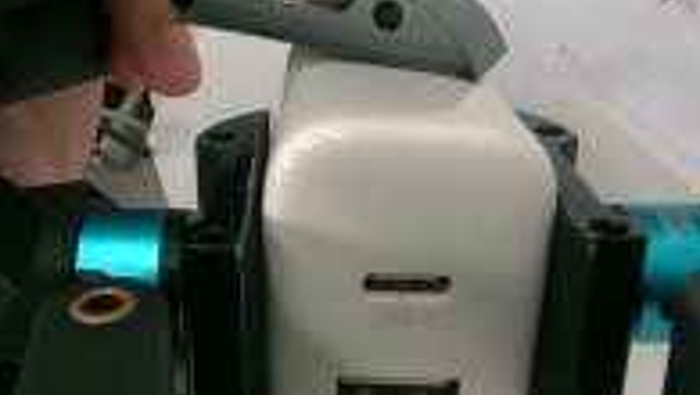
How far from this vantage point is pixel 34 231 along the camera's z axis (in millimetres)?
135

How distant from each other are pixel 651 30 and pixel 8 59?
19.3 cm

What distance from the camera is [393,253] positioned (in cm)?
8.1

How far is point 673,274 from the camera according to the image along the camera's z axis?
0.084 metres

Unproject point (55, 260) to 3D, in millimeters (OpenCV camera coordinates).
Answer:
(-31, 7, 81)

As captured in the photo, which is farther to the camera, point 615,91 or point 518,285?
point 615,91

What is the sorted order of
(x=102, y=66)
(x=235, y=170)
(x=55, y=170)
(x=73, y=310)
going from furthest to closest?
(x=55, y=170) > (x=102, y=66) > (x=235, y=170) > (x=73, y=310)

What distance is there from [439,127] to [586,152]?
156mm

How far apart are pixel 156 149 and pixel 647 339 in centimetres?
48.2

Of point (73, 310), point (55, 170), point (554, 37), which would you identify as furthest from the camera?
point (554, 37)

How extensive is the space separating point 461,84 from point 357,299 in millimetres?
33

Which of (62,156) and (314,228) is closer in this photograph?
(314,228)

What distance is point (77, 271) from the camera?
0.265 feet

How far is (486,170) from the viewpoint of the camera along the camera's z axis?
0.259ft

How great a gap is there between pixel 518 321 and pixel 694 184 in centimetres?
13.3

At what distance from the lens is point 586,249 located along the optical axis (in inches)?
3.08

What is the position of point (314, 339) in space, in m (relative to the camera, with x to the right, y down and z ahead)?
(-0.004, 0.015, 0.085)

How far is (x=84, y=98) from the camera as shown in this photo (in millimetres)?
206

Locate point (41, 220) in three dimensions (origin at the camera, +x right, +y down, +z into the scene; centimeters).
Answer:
(-5.5, 0.4, 13.7)

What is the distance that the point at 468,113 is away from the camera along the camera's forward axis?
82 mm

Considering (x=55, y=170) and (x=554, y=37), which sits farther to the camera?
(x=554, y=37)

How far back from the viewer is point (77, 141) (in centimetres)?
20.8
